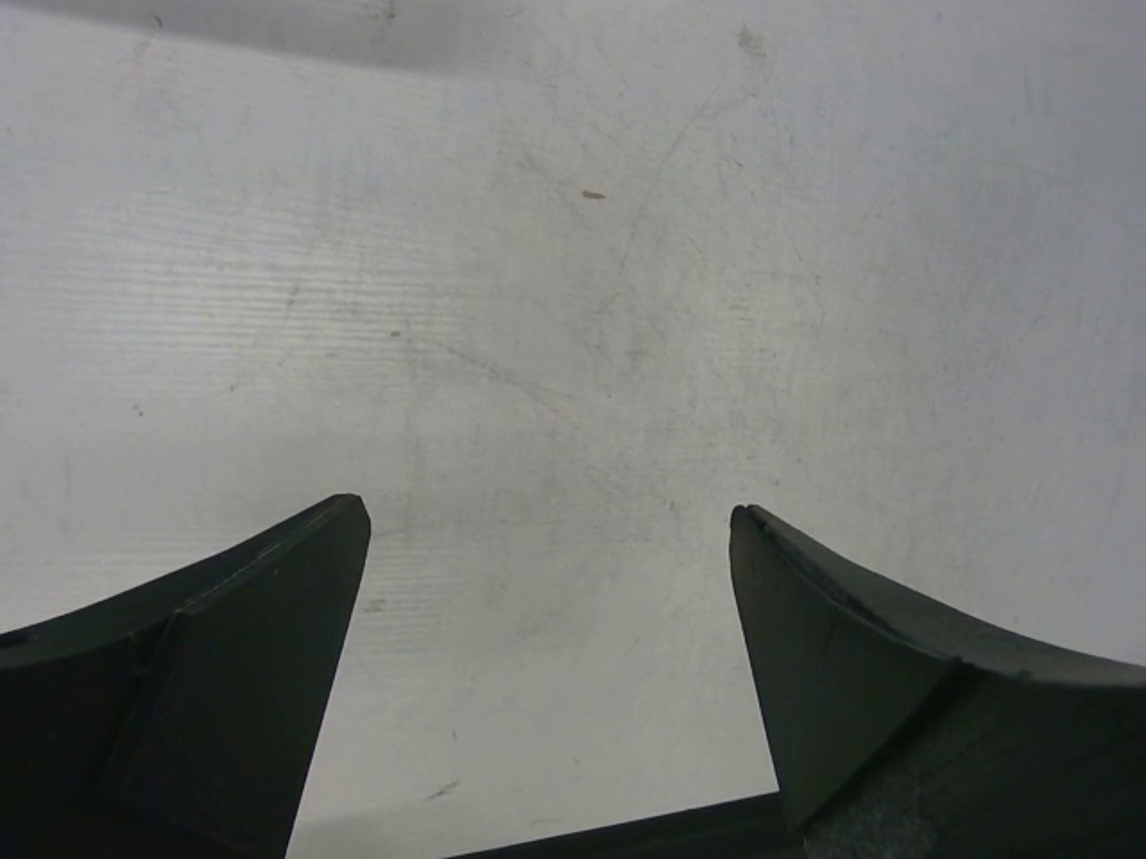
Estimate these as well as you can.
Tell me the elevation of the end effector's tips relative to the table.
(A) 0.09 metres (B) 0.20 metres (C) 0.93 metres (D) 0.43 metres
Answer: (B) 0.20 metres
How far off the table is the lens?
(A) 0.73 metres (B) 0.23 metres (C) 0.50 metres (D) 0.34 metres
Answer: (D) 0.34 metres
